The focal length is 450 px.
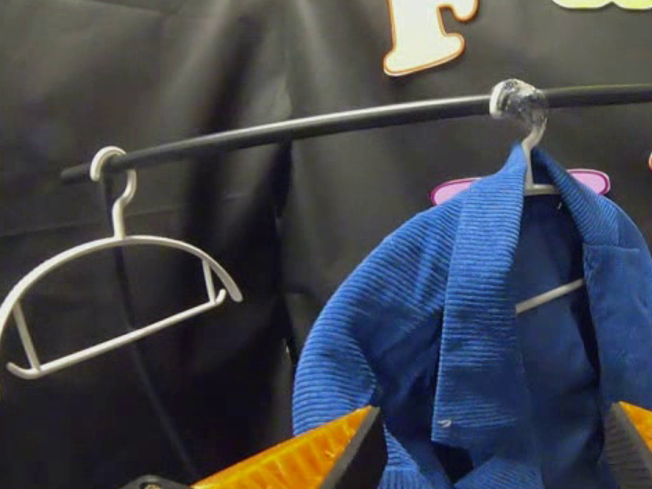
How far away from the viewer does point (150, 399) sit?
63.7 cm

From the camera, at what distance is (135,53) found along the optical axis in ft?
2.084

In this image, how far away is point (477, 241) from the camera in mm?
240

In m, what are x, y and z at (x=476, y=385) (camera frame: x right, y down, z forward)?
(0.079, 0.092, 0.230)

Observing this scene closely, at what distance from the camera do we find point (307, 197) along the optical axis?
857 millimetres

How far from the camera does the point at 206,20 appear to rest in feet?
2.436

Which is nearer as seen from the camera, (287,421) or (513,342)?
(513,342)

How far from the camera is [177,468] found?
0.648 m

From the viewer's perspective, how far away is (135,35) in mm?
632

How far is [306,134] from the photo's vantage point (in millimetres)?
330

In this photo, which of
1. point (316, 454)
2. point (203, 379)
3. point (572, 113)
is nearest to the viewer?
point (316, 454)

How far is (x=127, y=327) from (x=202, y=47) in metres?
0.545

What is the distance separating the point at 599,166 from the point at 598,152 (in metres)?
0.026

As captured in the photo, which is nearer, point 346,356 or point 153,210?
point 346,356

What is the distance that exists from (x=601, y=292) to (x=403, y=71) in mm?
619

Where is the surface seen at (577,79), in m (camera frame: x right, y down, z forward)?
(0.390, -0.310, 0.589)

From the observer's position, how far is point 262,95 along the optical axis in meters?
0.843

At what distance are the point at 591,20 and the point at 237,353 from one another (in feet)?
3.048

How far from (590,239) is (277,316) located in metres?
0.699

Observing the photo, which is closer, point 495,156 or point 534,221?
point 534,221

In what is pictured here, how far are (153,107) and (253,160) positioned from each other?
8.95 inches

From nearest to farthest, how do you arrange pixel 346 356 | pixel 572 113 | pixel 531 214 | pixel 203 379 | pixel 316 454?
pixel 316 454 → pixel 346 356 → pixel 531 214 → pixel 572 113 → pixel 203 379

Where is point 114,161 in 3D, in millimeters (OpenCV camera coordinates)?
(-196, -75, 362)
